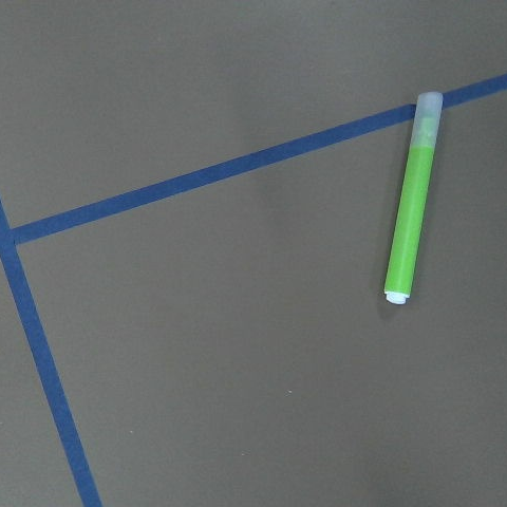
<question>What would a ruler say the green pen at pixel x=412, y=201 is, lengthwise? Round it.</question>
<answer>~14 centimeters</answer>
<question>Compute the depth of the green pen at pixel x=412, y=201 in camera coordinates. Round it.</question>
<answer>~31 centimeters</answer>
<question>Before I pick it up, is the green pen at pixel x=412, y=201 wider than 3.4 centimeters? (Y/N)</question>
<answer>N</answer>
